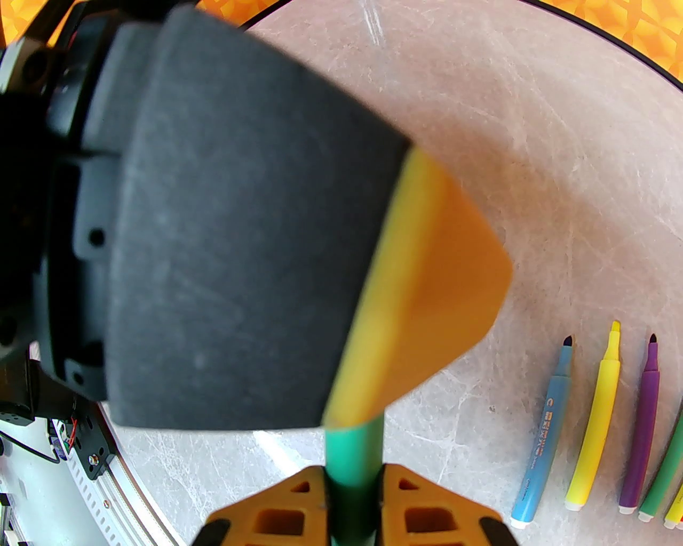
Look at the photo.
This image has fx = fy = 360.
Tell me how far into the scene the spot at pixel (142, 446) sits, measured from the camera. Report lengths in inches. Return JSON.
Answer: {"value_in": 10.1}
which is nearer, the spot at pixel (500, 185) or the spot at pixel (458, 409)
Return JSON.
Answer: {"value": "spot at pixel (458, 409)"}
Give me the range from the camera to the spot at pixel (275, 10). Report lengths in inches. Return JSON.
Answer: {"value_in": 17.3}
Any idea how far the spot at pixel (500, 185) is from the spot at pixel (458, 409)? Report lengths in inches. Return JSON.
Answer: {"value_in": 6.4}
